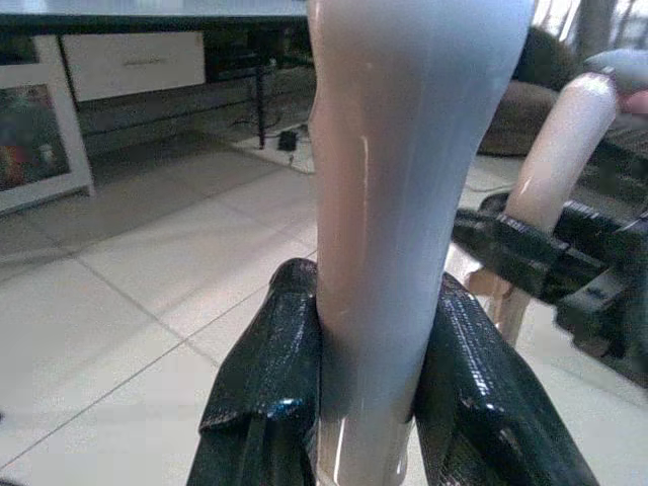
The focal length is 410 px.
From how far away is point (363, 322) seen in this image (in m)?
0.065

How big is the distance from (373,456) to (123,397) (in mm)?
837

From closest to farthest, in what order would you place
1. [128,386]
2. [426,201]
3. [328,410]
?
[426,201] < [328,410] < [128,386]

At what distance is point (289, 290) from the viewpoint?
0.069 meters

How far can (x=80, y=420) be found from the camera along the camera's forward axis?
2.442ft

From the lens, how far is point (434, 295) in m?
0.066

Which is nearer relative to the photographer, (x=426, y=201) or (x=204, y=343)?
(x=426, y=201)

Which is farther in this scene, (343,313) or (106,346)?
(106,346)

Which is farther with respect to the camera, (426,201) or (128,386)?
(128,386)

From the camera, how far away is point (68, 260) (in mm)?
1031

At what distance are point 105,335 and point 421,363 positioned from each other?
971mm

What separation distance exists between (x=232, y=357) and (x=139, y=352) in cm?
92.5

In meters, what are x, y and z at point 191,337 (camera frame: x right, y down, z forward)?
(-0.294, 0.209, 0.907)

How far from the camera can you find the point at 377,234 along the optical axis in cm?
5.7

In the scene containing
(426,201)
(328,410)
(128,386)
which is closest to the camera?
(426,201)

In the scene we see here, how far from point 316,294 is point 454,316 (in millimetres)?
23

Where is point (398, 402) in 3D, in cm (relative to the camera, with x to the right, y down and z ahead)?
(1.3, 2.9, 7.5)

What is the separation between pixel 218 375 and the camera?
0.062 meters

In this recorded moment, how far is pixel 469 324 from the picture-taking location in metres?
0.064

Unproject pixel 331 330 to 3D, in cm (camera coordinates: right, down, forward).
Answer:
(0.1, 1.5, 6.9)

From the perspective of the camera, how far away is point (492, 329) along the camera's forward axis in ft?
0.210
